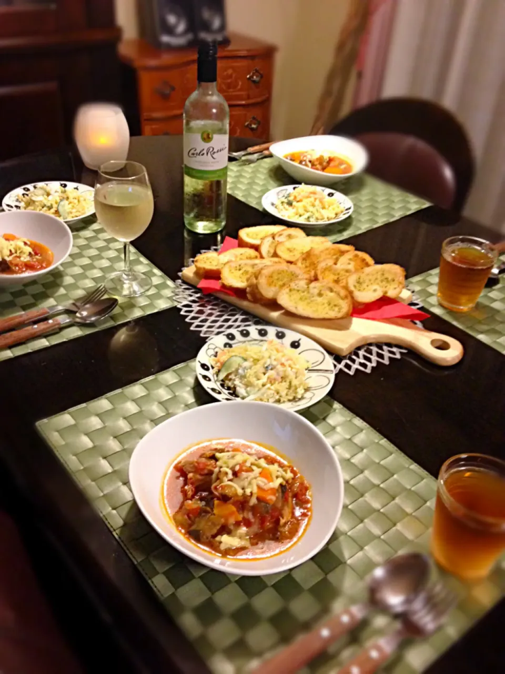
I'd like to know the width of the white ceramic bowl located at column 254, row 430. In millimetres, please. No need to be exact. Answer in JSON.
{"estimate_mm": 224}
What is the real-world size of the red paper napkin located at column 362, row 311 at its longest, in millimetres? No need to be exact. Answer in JSON.
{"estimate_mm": 308}
how wide the wine bottle located at column 206, row 148 is, in millimetres? No need to be exact. Answer in JSON.
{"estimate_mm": 63}
